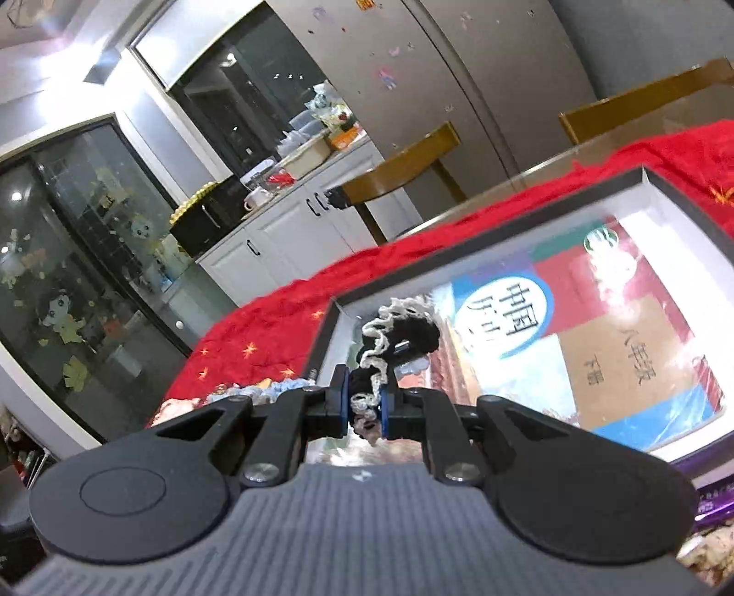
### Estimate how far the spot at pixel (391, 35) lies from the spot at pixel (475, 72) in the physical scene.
33.7 cm

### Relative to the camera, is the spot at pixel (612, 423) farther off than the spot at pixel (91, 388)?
no

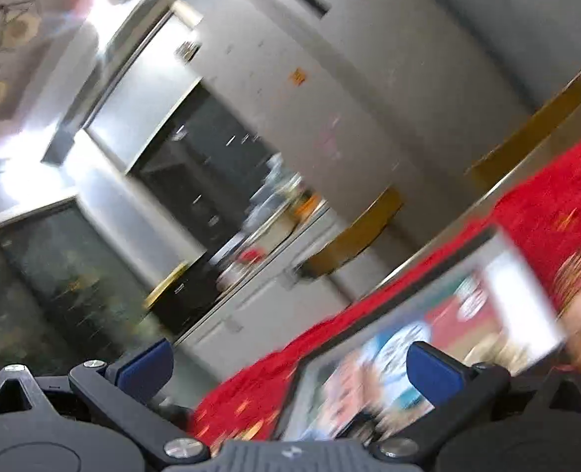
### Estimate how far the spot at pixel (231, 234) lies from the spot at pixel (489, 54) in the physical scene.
195.5 cm

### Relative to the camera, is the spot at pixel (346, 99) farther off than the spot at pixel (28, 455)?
yes

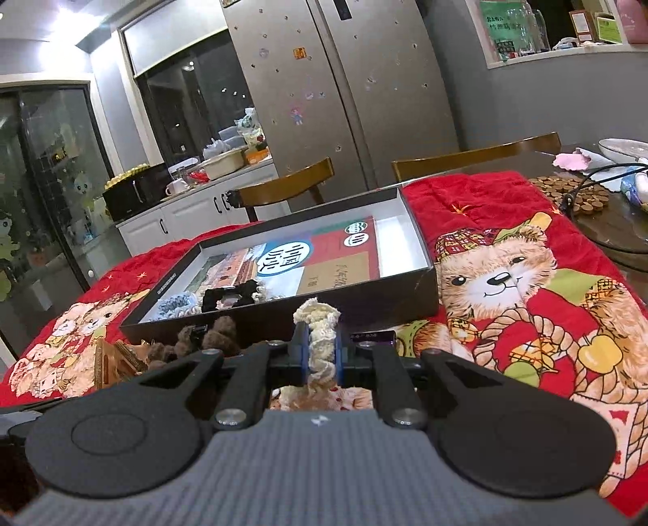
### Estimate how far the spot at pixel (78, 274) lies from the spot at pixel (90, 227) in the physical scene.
58.8 cm

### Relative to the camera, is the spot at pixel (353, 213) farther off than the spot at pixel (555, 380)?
yes

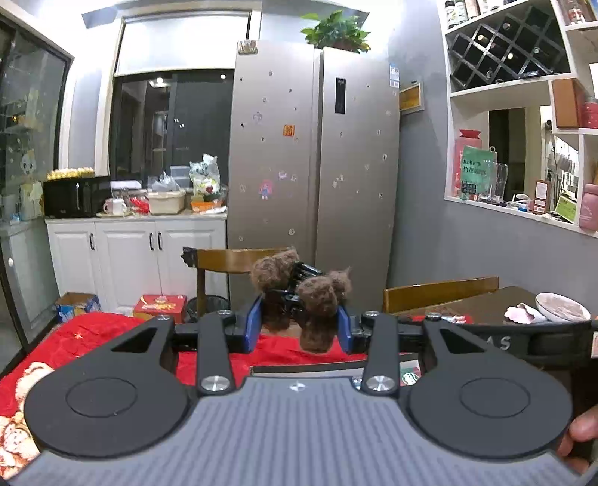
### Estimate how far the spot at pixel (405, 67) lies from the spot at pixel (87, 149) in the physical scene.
241.9 cm

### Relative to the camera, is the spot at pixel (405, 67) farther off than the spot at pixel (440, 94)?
yes

